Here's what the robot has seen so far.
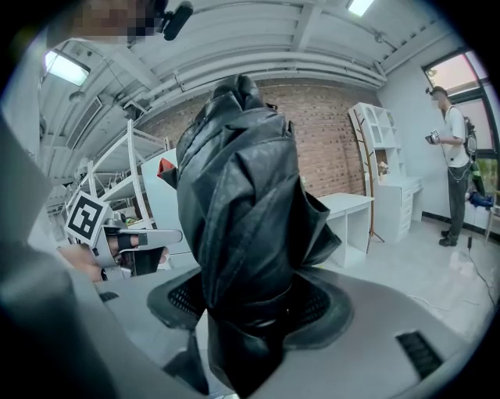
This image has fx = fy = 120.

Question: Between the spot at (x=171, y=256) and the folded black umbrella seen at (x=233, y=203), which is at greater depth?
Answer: spot at (x=171, y=256)

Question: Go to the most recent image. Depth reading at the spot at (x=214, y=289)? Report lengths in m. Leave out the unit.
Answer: 0.066

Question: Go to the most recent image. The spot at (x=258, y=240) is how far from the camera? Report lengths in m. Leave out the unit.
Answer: 0.066

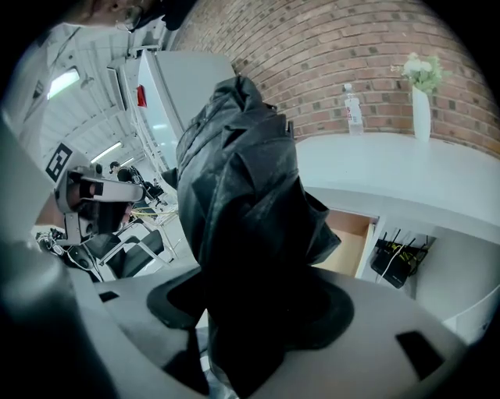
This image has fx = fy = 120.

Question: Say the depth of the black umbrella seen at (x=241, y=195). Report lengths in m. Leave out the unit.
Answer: 0.061

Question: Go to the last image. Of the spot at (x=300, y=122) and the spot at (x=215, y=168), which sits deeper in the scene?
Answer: spot at (x=300, y=122)

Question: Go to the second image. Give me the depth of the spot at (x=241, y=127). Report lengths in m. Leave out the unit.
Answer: 0.066

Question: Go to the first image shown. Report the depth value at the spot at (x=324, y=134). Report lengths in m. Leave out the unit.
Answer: 1.308

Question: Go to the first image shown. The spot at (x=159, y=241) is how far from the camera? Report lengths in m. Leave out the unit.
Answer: 0.203

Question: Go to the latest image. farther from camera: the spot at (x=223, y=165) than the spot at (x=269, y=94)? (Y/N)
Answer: N

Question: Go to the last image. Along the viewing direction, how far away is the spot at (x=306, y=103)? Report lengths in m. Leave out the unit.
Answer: 0.504

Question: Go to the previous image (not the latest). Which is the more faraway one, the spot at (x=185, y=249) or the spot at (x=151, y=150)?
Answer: spot at (x=151, y=150)

